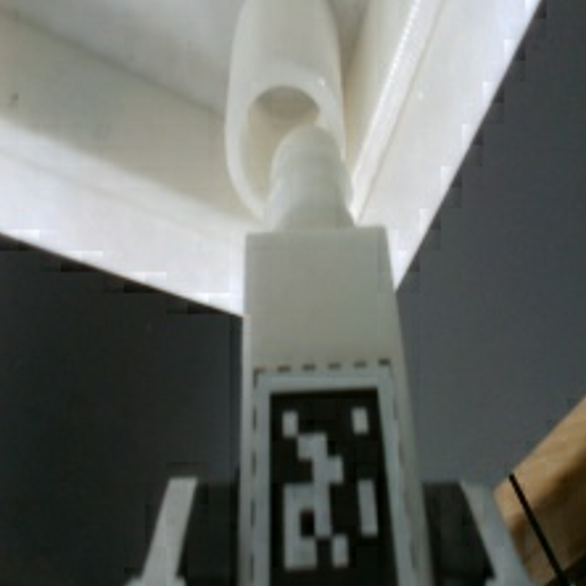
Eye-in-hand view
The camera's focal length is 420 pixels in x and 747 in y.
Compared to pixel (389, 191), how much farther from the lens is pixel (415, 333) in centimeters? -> 8
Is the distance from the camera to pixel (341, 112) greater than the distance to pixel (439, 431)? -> No
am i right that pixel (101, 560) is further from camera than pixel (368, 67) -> Yes
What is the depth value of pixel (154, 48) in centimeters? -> 13
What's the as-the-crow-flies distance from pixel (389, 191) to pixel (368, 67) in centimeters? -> 2
